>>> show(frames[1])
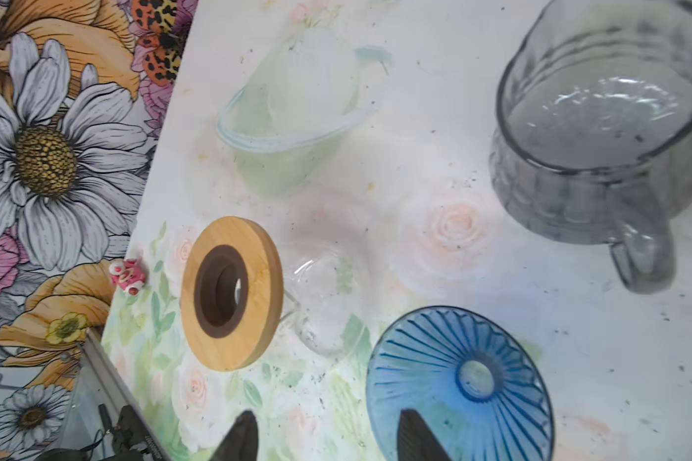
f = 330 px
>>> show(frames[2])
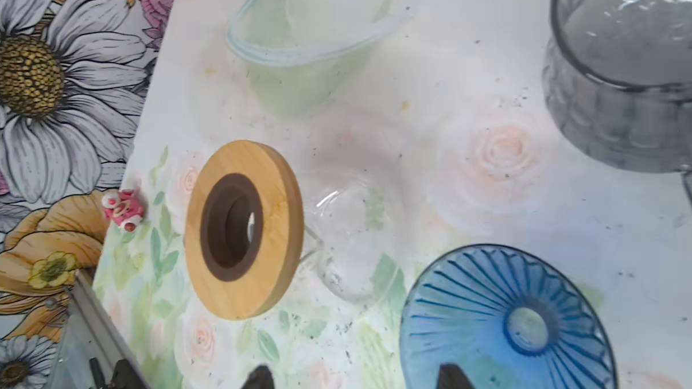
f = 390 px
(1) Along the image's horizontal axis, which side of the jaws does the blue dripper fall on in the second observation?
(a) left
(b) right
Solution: (b) right
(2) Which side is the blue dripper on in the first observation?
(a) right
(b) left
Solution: (a) right
